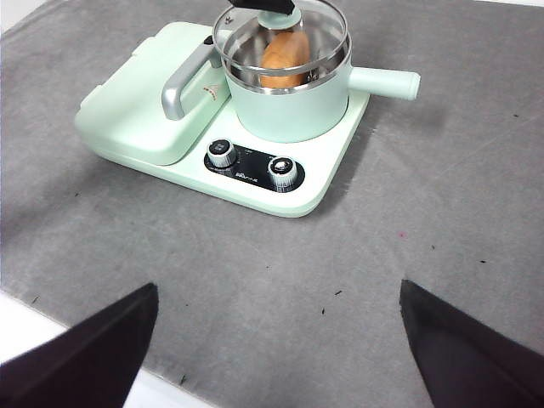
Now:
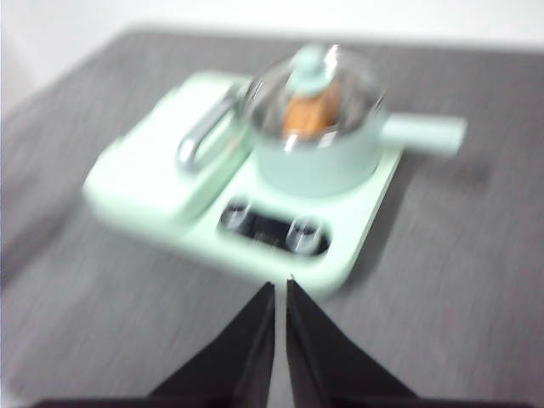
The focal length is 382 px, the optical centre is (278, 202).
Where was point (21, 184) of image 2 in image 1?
[4, 131]
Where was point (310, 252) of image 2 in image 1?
[287, 187]
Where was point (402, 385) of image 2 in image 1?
on the gripper
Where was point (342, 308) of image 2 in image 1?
[313, 230]
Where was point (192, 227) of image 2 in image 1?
[179, 167]
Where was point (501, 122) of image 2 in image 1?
[458, 68]
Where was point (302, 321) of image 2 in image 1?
on the gripper
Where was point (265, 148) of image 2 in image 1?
[243, 94]
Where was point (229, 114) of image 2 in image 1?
[208, 62]
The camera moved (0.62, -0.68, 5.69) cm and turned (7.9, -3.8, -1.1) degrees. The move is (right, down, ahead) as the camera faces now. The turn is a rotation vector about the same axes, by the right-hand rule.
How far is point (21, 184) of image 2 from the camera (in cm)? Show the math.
In image 1: (4, 131)
Lens distortion: small
Corrected for the turn = (4, 131) rotated by (-7.9, 3.8, 1.1) degrees = (45, 182)
Disparity in x = 45 - 21 = 24 px
Pixels from centre = 45 - 278 = -233 px
Depth = (focal length * move right - pixels from centre * move ahead) / disparity = (382 * 0.62 - (-233) * 5.69) / 24 = (236.84 - (-1325.77)) / 24 = 1562.61 / 24 = 65.1 cm
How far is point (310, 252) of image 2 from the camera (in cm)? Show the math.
In image 1: (287, 187)
Lens distortion: small
Corrected for the turn = (287, 187) rotated by (-7.9, 3.8, 1.1) degrees = (312, 240)
Disparity in y = 240 - 252 = -12 px
Pixels from centre = 240 - 202 = 38 px
Depth = (focal length * move down - pixels from centre * move ahead) / disparity = (382 * (-0.68) - 38 * 5.69) / (-12) = (-259.76 - 216.22) / (-12) = -475.98 / (-12) = 39.7 cm
